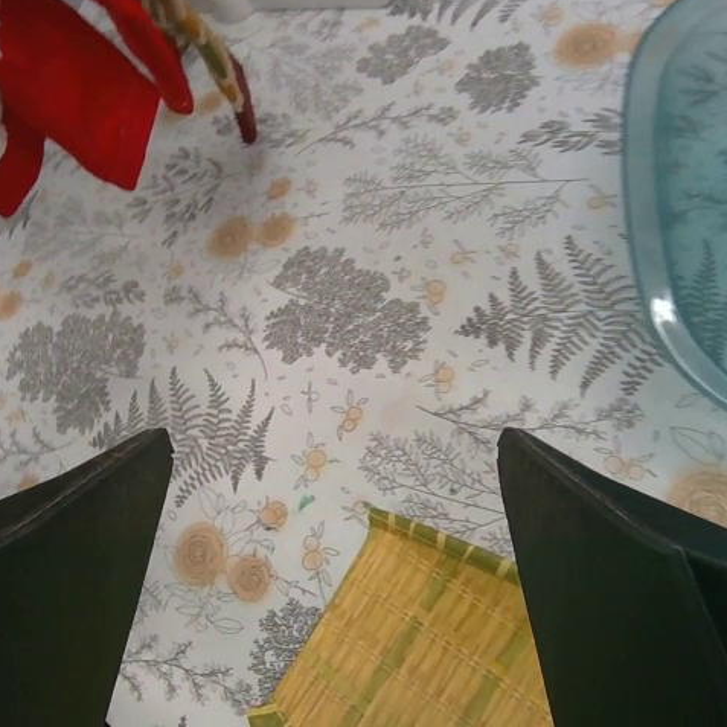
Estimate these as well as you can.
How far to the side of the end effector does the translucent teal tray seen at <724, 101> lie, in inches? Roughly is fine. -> 9 inches to the right
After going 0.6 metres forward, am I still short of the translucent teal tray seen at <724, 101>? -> no
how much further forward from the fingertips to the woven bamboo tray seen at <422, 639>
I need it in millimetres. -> about 6 millimetres
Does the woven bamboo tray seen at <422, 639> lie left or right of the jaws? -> right
